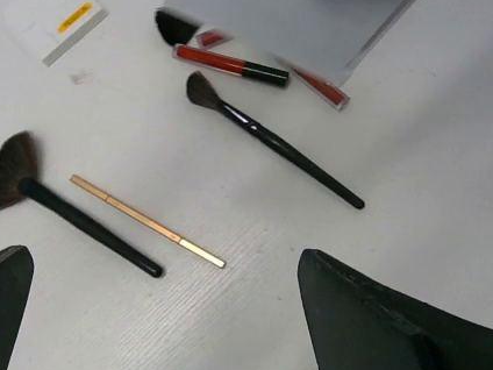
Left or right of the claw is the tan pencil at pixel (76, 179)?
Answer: left
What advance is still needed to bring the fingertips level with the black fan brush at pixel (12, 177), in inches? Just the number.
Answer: 7.4
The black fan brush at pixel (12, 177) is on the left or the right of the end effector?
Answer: left
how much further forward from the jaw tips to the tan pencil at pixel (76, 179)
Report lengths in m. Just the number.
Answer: 0.184
